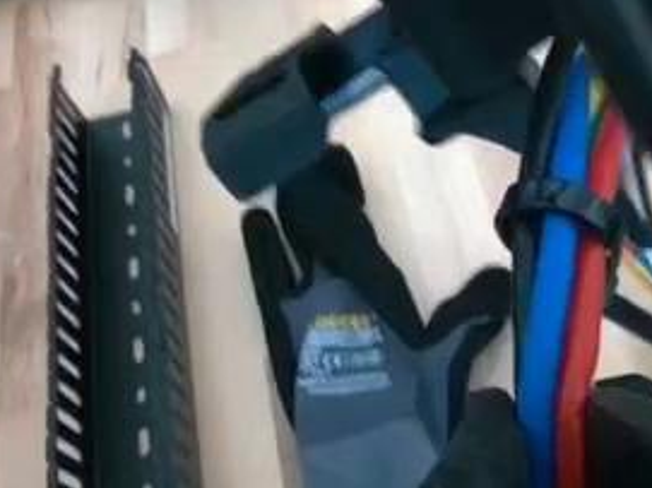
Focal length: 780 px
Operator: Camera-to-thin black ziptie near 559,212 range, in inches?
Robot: 3.8 inches
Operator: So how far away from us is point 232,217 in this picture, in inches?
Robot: 17.8 inches
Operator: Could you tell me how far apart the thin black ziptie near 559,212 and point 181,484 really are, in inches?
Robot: 11.2 inches
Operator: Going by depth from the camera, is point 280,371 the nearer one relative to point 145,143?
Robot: yes
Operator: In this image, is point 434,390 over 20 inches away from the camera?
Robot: no
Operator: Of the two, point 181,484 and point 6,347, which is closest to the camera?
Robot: point 181,484
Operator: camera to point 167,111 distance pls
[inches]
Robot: 19.7 inches
